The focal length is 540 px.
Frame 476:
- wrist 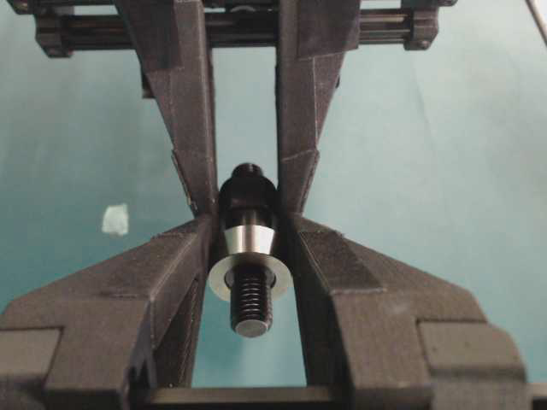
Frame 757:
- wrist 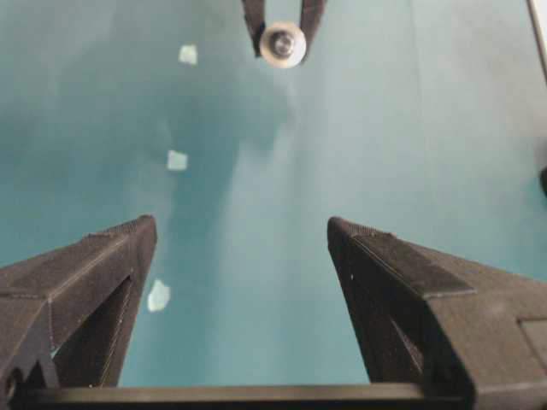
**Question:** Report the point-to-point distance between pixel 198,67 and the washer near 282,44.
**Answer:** 9.4 cm

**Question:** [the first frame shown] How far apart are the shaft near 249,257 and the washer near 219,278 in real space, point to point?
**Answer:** 1.2 cm

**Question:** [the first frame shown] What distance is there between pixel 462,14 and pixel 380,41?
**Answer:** 28.9 cm

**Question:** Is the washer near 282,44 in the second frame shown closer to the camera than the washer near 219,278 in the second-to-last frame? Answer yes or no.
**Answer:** no

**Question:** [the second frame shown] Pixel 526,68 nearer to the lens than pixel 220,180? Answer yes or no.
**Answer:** no

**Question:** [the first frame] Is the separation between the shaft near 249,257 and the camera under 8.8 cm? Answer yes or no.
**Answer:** no

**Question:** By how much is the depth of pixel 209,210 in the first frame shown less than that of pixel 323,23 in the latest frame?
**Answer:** 27.8 cm

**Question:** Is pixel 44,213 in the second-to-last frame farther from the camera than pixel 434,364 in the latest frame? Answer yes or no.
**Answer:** yes

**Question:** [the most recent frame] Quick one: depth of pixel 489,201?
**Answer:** 40.2 cm

